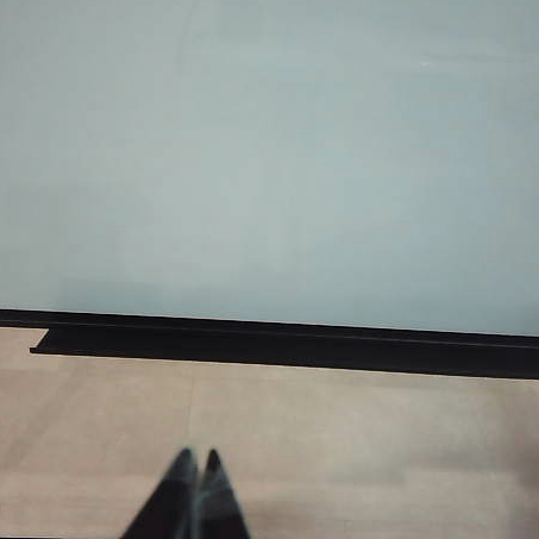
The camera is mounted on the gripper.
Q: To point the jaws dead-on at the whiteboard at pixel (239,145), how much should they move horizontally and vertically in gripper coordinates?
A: 0.1in to the left / 2.8in down.
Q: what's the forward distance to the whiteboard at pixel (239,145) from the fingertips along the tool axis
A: 16.1in.
